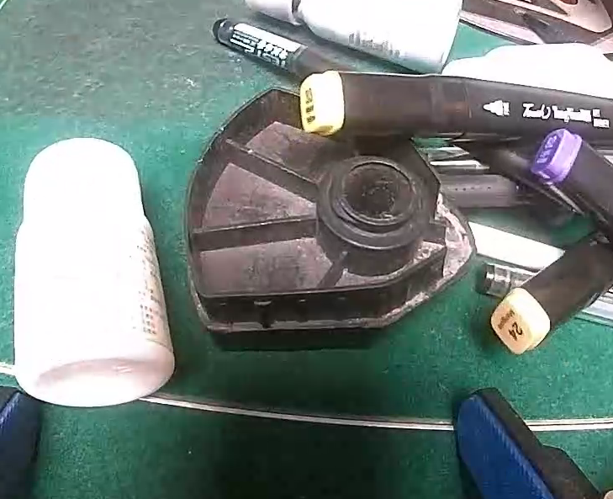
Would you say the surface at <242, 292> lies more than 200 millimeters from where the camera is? No
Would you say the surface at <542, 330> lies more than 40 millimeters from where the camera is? Yes
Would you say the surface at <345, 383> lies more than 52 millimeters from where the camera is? Yes
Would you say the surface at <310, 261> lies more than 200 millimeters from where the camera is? No
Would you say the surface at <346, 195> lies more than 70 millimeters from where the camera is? Yes
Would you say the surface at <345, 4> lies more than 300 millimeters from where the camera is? No
